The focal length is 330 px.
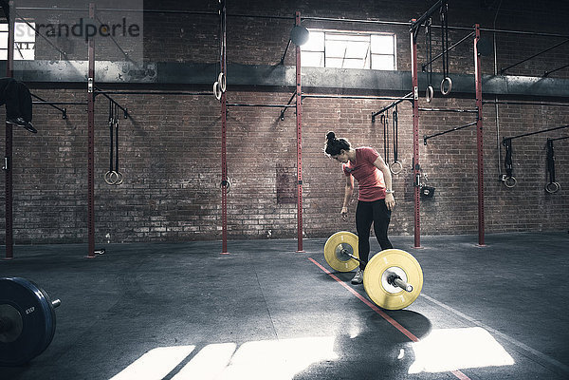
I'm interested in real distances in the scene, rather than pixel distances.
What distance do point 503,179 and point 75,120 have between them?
9.40 metres

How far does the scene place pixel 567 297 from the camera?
9.88 feet

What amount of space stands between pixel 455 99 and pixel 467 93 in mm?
284

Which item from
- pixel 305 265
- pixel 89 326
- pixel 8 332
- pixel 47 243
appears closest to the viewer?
pixel 8 332

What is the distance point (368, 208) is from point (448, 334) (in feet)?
4.37

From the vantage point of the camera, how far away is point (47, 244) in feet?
21.7

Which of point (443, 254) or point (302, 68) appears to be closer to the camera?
point (443, 254)

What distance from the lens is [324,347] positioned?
207cm

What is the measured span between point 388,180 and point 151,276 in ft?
9.64

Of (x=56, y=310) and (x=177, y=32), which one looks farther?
(x=177, y=32)

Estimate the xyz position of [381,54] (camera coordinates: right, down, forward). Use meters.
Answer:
(2.24, -3.12, 7.68)

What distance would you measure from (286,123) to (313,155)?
2.93 feet

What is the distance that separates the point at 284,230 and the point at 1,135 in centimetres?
607

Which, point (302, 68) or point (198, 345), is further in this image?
point (302, 68)

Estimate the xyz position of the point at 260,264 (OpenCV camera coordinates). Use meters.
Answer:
(-0.34, 1.03, 4.62)

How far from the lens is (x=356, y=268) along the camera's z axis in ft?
13.6

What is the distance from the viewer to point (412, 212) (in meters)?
7.44

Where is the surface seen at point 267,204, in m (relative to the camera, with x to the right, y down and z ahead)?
(-0.35, 0.31, 7.09)

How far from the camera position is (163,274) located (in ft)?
13.5

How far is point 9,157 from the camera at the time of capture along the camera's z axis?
5.21m

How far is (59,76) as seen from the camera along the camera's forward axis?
6.71m

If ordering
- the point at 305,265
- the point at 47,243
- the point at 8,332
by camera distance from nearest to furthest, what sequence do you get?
the point at 8,332
the point at 305,265
the point at 47,243

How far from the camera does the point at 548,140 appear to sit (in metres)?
7.90
